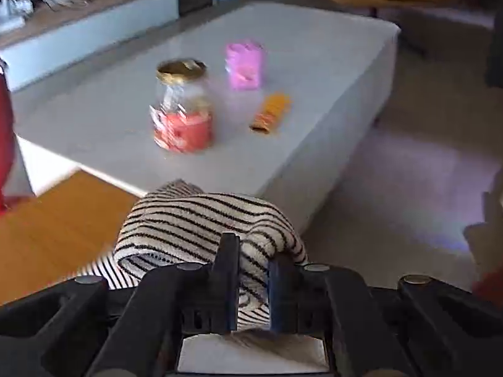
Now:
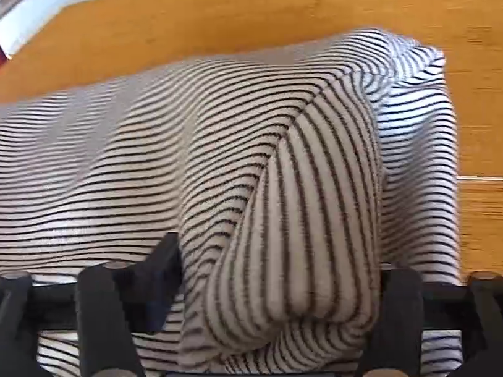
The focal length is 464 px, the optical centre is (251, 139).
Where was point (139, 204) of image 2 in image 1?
out of view
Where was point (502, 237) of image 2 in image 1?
out of view
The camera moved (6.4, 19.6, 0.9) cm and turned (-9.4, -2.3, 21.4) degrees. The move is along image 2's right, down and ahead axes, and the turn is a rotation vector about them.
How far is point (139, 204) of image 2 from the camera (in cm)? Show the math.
Match in image 1: out of view, so can't triangulate
Depth by eye: about 16.8 cm
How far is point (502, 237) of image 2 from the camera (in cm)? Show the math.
Match in image 1: out of view, so can't triangulate
Depth by eye: about 15.5 cm
